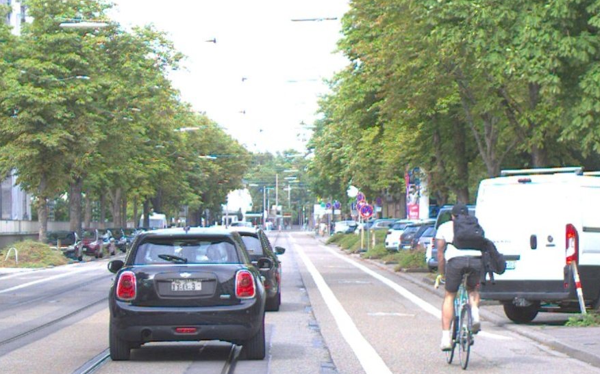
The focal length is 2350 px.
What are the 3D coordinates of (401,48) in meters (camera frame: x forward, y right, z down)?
(71.66, 3.08, -4.20)

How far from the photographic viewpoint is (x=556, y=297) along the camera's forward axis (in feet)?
115

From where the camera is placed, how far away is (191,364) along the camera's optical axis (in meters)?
24.8

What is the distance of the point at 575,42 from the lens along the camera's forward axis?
4443 cm

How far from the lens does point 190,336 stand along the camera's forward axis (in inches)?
962

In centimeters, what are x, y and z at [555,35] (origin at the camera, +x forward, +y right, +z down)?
(4453, 481, -284)

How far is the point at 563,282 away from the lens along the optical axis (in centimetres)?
3489

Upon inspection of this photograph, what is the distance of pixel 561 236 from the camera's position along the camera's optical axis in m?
35.1

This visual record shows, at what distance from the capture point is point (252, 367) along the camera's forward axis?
2441 cm

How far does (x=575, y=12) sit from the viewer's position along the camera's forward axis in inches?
1741

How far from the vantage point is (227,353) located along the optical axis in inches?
1056

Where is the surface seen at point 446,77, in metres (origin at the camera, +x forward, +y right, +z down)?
(71.97, 4.44, -3.32)

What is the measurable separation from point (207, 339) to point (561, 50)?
69.9 ft
